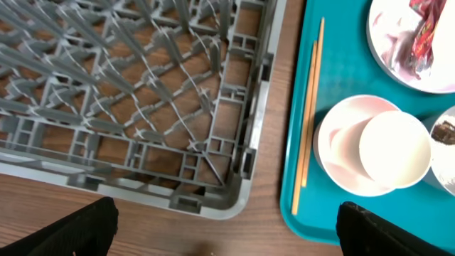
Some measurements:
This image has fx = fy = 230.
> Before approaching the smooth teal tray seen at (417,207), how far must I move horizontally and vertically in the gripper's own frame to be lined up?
You'd move 26.3 cm right and 16.5 cm down.
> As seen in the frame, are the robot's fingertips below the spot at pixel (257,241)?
No.
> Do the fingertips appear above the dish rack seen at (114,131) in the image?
No.
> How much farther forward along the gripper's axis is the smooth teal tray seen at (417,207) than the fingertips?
Close to 16.7 cm.
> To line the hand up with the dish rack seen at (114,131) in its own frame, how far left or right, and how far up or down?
Go 13.5 cm left and 5.2 cm down.
